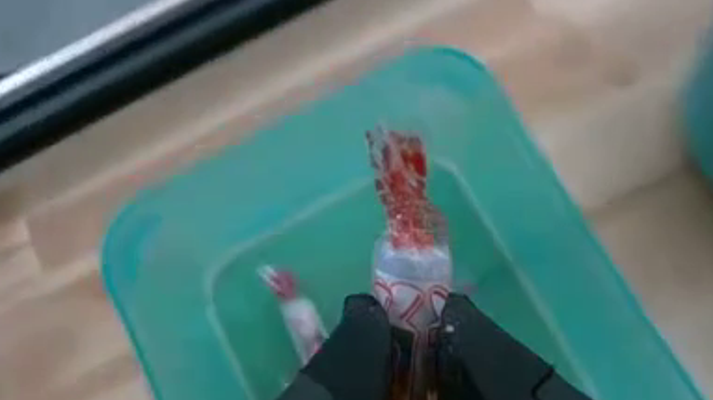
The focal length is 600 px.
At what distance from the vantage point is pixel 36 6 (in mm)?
1011

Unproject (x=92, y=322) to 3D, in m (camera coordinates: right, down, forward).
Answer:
(-0.104, 0.049, 0.235)

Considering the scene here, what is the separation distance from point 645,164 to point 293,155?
0.449 feet

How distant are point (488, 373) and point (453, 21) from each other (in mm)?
210

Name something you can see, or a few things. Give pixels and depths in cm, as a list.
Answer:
- thin red-and-white candy stick (401, 231): 11.1 cm

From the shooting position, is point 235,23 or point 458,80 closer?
point 458,80

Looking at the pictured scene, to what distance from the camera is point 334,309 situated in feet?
0.75

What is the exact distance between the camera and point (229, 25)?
0.818ft

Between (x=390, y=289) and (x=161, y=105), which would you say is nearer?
(x=390, y=289)

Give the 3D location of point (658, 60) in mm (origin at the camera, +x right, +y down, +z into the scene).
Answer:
(122, -56, 245)

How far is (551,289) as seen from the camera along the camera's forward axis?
223 millimetres

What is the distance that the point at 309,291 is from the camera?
0.23 metres

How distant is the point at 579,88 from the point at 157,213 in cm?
17.0

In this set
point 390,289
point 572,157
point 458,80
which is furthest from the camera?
point 572,157

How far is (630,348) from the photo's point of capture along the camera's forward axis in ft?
0.71

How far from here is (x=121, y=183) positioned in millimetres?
250

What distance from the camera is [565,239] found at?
22.6 centimetres

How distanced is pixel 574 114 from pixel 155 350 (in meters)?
0.18
